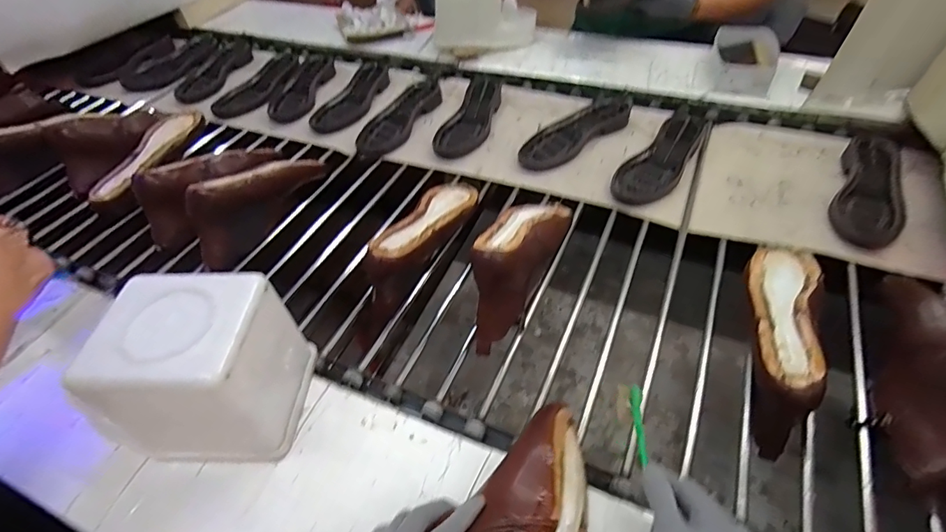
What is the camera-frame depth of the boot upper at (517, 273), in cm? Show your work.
Opposite edges: (557, 203), (476, 353)
True size parallel to the image plane ≈ 24.0 cm
Size in pixels = √((557 - 476)² + (353 - 203)²) = 170 px
Focal length ≈ 470 px
Distance = focal length × true size / size in pixels = 470 × 24.0 / 170 = 66.4 cm
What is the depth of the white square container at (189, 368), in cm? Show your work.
Opposite edges: (64, 372), (313, 372)
True size parallel to the image plane ≈ 26.4 cm
Size in pixels = 313 - 64 = 249 px
Distance = focal length × true size / size in pixels = 470 × 26.4 / 249 = 49.8 cm
